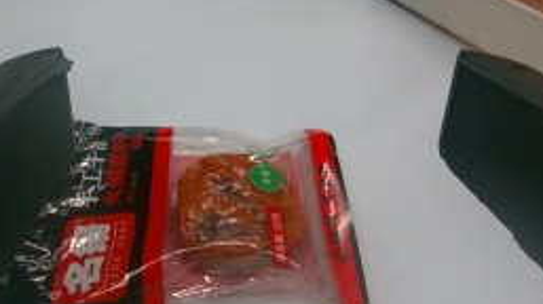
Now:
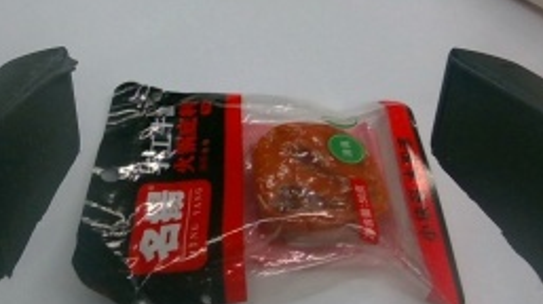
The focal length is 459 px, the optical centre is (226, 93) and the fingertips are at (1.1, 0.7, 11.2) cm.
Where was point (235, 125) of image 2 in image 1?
[163, 158]
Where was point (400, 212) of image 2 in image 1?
[316, 236]
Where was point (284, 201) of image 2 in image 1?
[203, 231]
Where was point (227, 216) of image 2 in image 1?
[148, 247]
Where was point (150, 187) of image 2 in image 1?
[78, 221]
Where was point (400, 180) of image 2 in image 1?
[318, 205]
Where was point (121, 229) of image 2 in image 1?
[47, 263]
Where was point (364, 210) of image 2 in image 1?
[278, 236]
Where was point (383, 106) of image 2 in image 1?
[307, 135]
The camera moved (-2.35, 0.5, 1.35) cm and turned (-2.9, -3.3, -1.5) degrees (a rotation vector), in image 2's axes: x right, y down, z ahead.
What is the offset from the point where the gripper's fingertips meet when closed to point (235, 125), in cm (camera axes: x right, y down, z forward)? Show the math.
In image 1: (163, 158)
Lens distortion: small
Corrected for the turn = (163, 158) rotated by (2.9, 3.3, 1.5) degrees = (189, 133)
Parallax in x = 189 − 235 = -46 px
Pixels from centre = 189 − 226 = -37 px
Depth = (focal length × move right − pixels from centre × move ahead) ÷ parallax = (459 × (-2.35) − (-37) × 1.35) ÷ (-46) = (-1078.65 − (-49.95)) ÷ (-46) = -1028.7 ÷ (-46) = 22.4 cm
Right of the camera = (x − centre x) × depth ÷ focal length = (235 − 226) × 22.4 ÷ 459 = 0.4 cm
Down from the camera = (y − centre y) × depth ÷ focal length = (125 − 93) × 22.4 ÷ 459 = 1.6 cm
From the fingertips = (right, down, depth) − fingertips = (0.4, 1.6, 22.4) − (1.1, 0.7, 11.2) = (-0.7, 0.9, 11.2) cm
Is that point where the fingertips would close? no
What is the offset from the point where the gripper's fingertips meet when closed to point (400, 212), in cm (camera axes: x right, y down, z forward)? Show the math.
In image 1: (316, 236)
Lens distortion: small
Corrected for the turn = (316, 236) rotated by (2.9, 3.3, 1.5) degrees = (339, 215)
Parallax in x = 339 − 400 = -61 px
Pixels from centre = 339 − 226 = 113 px
Depth = (focal length × move right − pixels from centre × move ahead) ÷ parallax = (459 × (-2.35) − 113 × 1.35) ÷ (-61) = (-1078.65 − 152.55) ÷ (-61) = -1231.2 ÷ (-61) = 20.2 cm
Right of the camera = (x − centre x) × depth ÷ focal length = (400 − 226) × 20.2 ÷ 459 = 7.7 cm
Down from the camera = (y − centre y) × depth ÷ focal length = (212 − 93) × 20.2 ÷ 459 = 5.2 cm
From the fingertips = (right, down, depth) − fingertips = (7.7, 5.2, 20.2) − (1.1, 0.7, 11.2) = (6.6, 4.5, 9.0) cm
Is that point where the fingertips would close? no
